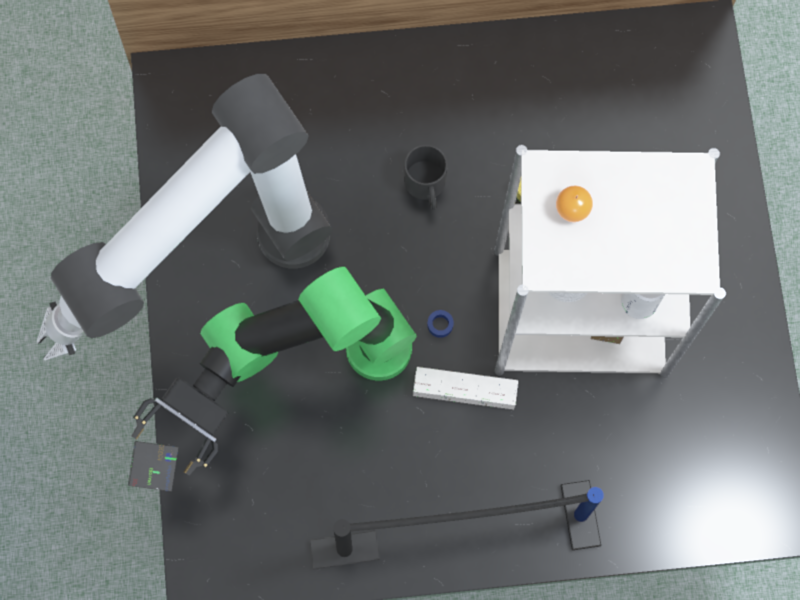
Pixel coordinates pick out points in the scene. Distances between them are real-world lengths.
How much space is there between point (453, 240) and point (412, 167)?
17.0cm

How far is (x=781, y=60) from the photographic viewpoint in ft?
13.626

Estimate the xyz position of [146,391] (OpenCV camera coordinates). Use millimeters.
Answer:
(-577, 208, 3904)

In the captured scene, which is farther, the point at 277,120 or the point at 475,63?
the point at 475,63

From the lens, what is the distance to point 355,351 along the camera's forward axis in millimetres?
3249

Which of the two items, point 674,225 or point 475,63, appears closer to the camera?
point 674,225

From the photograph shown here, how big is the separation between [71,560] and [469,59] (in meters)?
1.411

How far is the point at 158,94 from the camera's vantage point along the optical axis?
3426 mm

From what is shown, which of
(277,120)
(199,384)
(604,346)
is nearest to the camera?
(277,120)

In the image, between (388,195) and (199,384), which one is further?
(388,195)

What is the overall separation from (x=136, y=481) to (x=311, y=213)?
0.613 metres

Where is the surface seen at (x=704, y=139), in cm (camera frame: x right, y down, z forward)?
(60.6, -31.9, 341.5)

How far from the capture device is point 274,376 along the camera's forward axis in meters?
3.269

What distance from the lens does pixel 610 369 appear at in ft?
10.730

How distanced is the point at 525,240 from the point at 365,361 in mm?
579

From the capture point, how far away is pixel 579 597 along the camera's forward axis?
12.431 ft

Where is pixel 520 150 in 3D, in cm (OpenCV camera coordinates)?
(19.8, -24.6, 282.0)

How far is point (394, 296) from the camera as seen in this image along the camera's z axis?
331.6 cm

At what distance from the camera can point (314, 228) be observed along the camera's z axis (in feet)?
10.498

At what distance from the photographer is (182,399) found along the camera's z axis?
9.761 ft

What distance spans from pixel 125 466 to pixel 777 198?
1641 millimetres

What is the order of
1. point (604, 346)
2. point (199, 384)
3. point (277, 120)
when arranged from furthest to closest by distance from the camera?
point (604, 346) > point (199, 384) > point (277, 120)

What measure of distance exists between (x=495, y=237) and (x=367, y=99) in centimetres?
38.3
